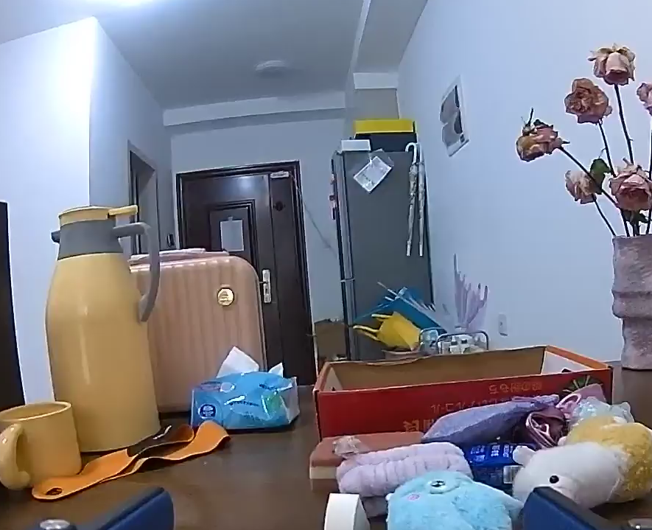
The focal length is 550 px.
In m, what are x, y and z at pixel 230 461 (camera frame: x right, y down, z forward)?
(-0.106, 0.212, 0.569)

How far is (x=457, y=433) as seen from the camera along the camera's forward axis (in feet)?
1.51

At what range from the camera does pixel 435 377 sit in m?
0.77

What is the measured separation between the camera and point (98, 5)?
2867 millimetres

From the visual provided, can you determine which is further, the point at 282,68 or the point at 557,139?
the point at 282,68

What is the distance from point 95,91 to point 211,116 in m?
1.93

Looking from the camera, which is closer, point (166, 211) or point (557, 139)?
point (557, 139)

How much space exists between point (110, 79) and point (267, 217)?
2202 millimetres

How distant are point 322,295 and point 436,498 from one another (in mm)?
4846

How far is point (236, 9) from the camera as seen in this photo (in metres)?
3.25

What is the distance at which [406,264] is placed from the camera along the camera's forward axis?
349.6 cm

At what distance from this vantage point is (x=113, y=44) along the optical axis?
339.8cm

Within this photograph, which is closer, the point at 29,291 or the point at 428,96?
the point at 29,291

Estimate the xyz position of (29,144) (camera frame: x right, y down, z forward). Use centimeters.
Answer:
(-176.3, -78.6, 292.0)

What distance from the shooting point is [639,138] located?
116.3cm

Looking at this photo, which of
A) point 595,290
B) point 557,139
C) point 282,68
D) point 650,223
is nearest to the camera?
point 557,139

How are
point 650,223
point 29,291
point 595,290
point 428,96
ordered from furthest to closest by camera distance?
1. point 428,96
2. point 29,291
3. point 595,290
4. point 650,223

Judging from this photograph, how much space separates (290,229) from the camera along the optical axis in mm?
5227

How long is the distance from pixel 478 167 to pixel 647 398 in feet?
6.26

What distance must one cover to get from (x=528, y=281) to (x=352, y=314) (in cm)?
167.6

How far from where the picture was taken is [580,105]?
0.79 metres

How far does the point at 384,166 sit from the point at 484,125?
48.97 inches

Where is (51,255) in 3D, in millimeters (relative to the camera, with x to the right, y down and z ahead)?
(-1567, -104, 2891)
